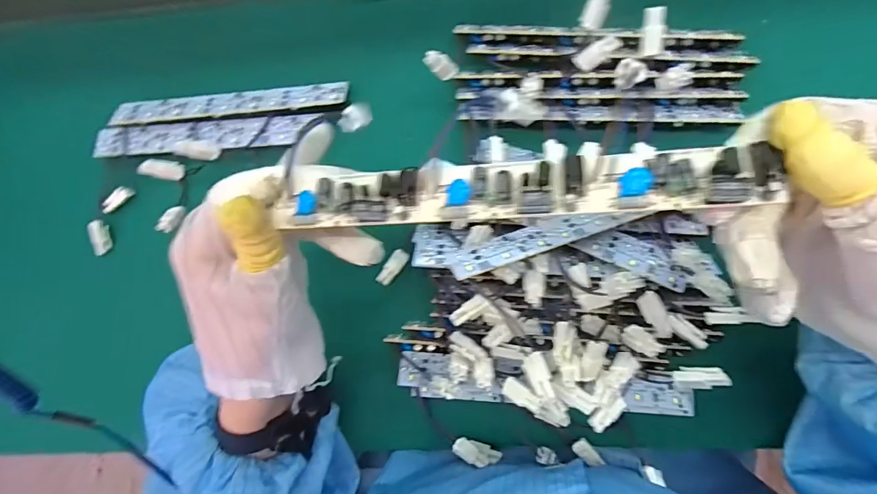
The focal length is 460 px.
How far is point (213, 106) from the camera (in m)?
0.35
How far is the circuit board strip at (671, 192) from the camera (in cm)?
17.2
